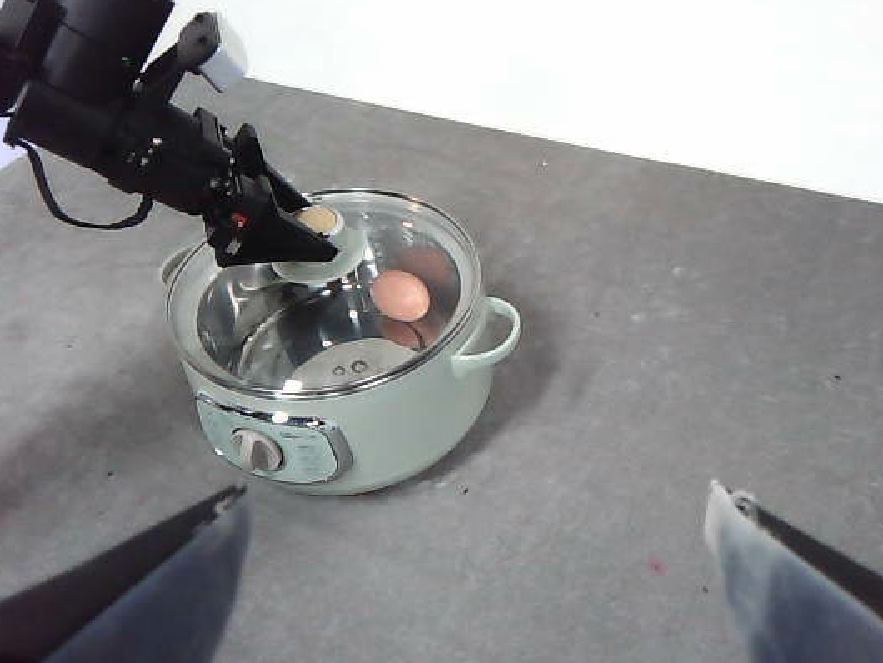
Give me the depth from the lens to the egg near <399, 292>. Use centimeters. Approx. 65.7 cm
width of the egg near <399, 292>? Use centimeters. Approx. 5.2 cm
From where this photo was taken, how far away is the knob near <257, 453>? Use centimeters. Approx. 53.5 cm
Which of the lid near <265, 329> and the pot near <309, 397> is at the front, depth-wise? The pot
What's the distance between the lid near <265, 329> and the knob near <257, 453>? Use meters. Approx. 0.161 m
